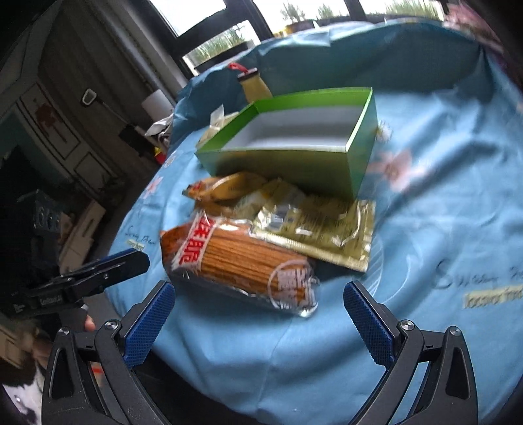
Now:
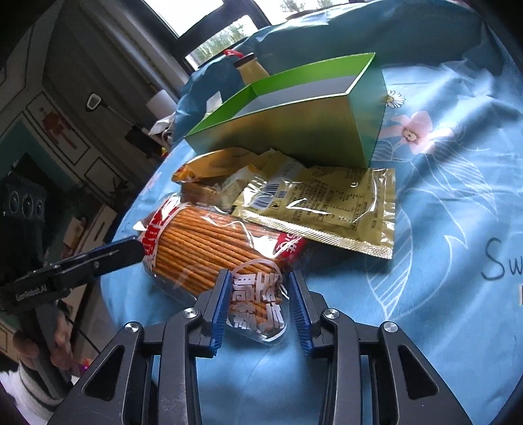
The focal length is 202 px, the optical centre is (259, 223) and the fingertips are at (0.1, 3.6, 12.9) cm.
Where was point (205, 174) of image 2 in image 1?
[224, 196]
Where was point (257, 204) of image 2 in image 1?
[271, 226]
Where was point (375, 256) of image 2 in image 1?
[355, 270]
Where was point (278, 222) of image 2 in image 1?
[287, 241]
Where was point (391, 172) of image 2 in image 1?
[372, 205]
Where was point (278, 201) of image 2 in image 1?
[288, 225]
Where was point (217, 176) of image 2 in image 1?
[234, 197]
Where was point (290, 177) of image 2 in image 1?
[295, 205]
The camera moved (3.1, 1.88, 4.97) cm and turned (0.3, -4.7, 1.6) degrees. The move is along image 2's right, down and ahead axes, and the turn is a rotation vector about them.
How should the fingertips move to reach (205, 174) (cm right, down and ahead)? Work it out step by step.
Match in image 1: (224, 196)
Lens distortion: small
Corrected for the turn = (224, 196) rotated by (-0.3, 4.7, -1.6) degrees = (240, 198)
Parallax in x = 240 - 205 = 35 px
Pixels from centre = 240 - 259 = -19 px
Depth = (focal length * move right - pixels from centre * move ahead) / parallax = (202 * 3.1 - (-19) * 4.97) / 35 = (626.2 - (-94.43)) / 35 = 720.63 / 35 = 20.6 cm
Right of the camera ≈ -5.8 cm
Down from the camera ≈ -5.2 cm
Offset = (right, down, depth) - fingertips = (-5.8, -5.2, 20.6) - (0.1, 3.6, 12.9) = (-5.9, -8.8, 7.7) cm
If I closed now, would that point be between the fingertips? no
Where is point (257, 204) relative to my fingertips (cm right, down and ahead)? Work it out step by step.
Match in image 1: (271, 226)
Lens distortion: small
Corrected for the turn = (271, 226) rotated by (-0.3, 4.7, -1.6) degrees = (288, 227)
Parallax in x = 288 - 257 = 31 px
Pixels from centre = 288 - 259 = 29 px
Depth = (focal length * move right - pixels from centre * move ahead) / parallax = (202 * 3.1 - 29 * 4.97) / 31 = (626.2 - 144.13) / 31 = 482.07 / 31 = 15.6 cm
Right of the camera = (x - centre x) * depth / focal length = (257 - 259) * 15.6 / 202 = -0.2 cm
Down from the camera = (y - centre y) * depth / focal length = (204 - 223) * 15.6 / 202 = -1.5 cm
Offset = (right, down, depth) - fingertips = (-0.2, -1.5, 15.6) - (0.1, 3.6, 12.9) = (-0.3, -5.1, 2.7) cm
If I closed now, would that point be between the fingertips? no
